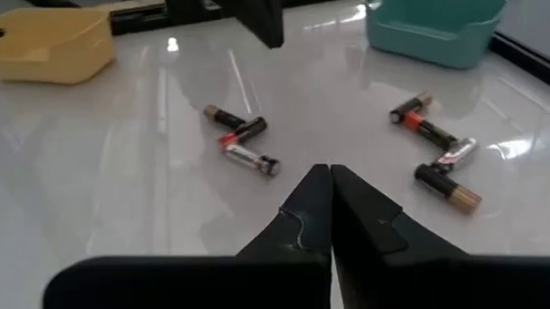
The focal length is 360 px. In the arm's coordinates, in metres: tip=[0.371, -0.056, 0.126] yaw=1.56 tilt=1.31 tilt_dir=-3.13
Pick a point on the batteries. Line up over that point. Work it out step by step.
Batteries: pixel (242, 141)
Spot straight below the gripper: below the picture
Error right in the picture ≈ -0.066 m
Error up in the picture ≈ 0.175 m
Picture right, in the arm's axes = (cos(yaw), sin(yaw)) = (cos(1.56), sin(1.56)) = (0.011, 1.000)
Picture up, in the arm's axes = (-sin(yaw), cos(yaw)) = (-1.000, 0.011)
Move = error right × picture right + error up × picture up = -0.066 × (0.011, 1.000) + 0.175 × (-1.000, 0.011) = (-0.176, -0.064) m
Target = tip + move = (0.371, -0.056) + (-0.176, -0.064) = (0.195, -0.120) m
Distance to move = √((-0.176)² + (-0.064)²) = 0.187 m
Lined up before the move (within 0.02 m)? 0.187 ≥ 0.02, so no
